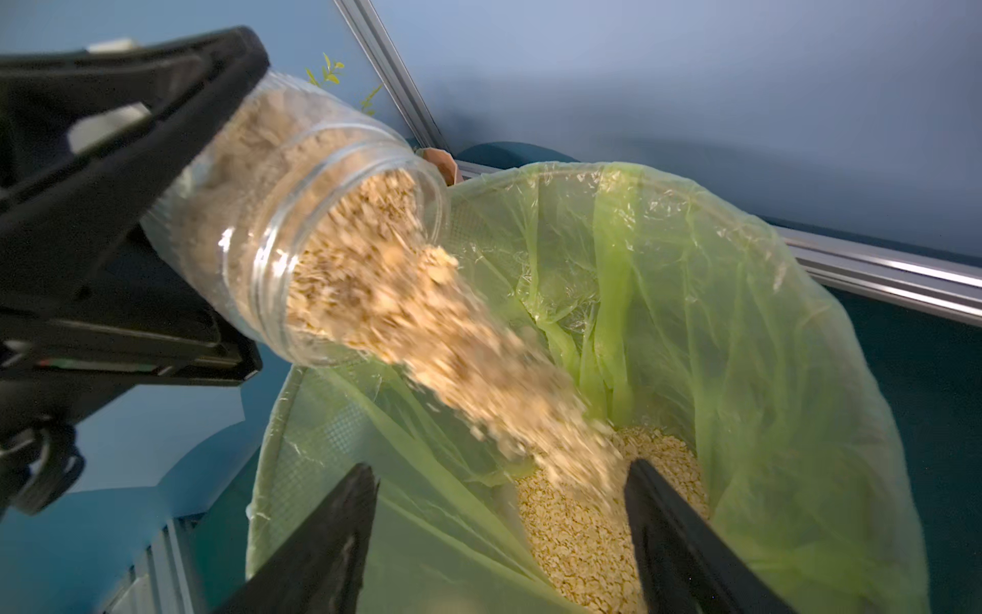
- Need to know: does aligning with the green plastic bag @ (663, 292) require a leftward move of the jaws? True or false?
- False.
- Operator question: how far should I jog the arm left/right and up/down to center on the jar @ (298, 148)? In centimetres, please. Reply in plain English.
- 5.3 centimetres to the left and 7.8 centimetres up to line up with the jar @ (298, 148).
